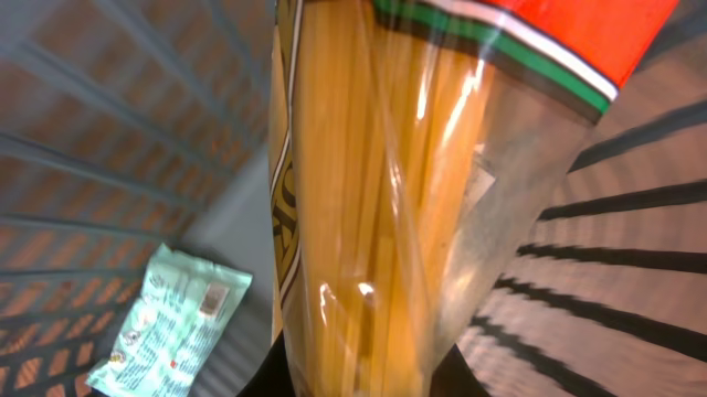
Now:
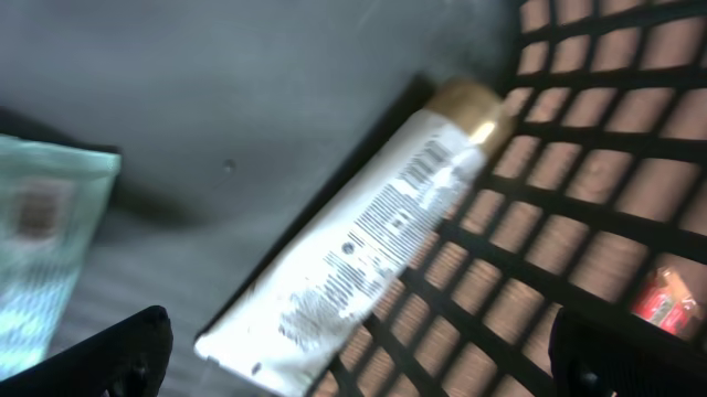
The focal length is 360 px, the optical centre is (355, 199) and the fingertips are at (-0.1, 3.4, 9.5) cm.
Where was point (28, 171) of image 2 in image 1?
[213, 280]
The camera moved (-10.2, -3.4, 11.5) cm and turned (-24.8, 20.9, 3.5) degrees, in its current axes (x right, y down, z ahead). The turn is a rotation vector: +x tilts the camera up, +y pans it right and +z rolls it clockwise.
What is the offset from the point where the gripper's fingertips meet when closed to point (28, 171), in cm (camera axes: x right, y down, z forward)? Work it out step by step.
In image 1: (213, 280)
Lens distortion: small
Without the rotation = (213, 280) rotated by (24.8, -20.9, -3.5) degrees = (29, 136)
Parallax in y = 136 − 171 = -35 px
Pixels from centre = 136 − 199 = -63 px
Depth = (focal length × move down − pixels from centre × move ahead) / parallax = (360 × (-3.4) − (-63) × 11.5) / (-35) = (-1224 − (-724.5)) / (-35) = -499.5 / (-35) = 14.3 cm
Right of the camera ≈ -13.2 cm
Down from the camera ≈ -1.1 cm
From the fingertips = (right, down, depth) − fingertips = (-13.2, -1.1, 14.3) − (-0.1, 3.4, 9.5) = (-13.1, -4.5, 4.8) cm
Between the fingers? no
